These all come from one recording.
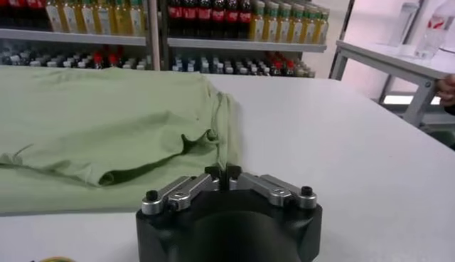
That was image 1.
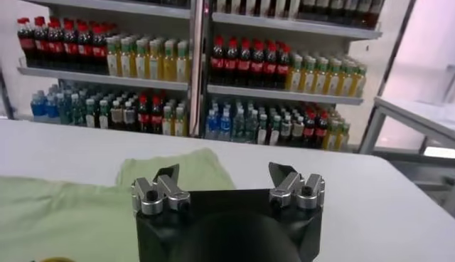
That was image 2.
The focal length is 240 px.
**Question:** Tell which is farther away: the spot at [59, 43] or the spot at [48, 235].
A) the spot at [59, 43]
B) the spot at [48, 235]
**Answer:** A

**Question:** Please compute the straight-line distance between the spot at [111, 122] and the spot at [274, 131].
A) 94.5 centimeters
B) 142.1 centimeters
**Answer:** A

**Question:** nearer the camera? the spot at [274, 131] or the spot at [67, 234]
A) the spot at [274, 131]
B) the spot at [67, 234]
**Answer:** B

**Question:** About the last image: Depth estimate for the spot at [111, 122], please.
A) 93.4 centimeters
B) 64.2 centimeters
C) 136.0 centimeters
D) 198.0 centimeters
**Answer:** C

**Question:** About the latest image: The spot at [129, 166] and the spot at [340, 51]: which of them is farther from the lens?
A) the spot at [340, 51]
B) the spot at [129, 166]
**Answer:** A

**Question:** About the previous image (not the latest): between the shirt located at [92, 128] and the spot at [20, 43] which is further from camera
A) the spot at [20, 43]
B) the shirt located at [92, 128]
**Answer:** A

